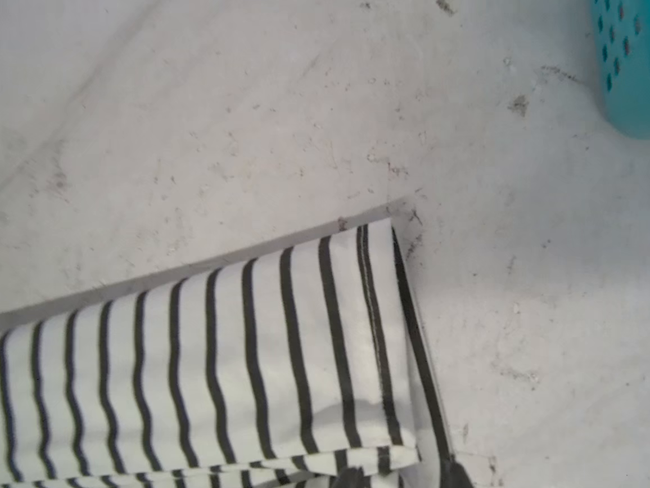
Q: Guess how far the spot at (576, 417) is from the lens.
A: It's about 14.3 cm away.
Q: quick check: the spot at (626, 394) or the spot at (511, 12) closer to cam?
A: That would be the spot at (626, 394).
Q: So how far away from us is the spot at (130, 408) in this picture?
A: It's roughly 19.6 cm from the lens.
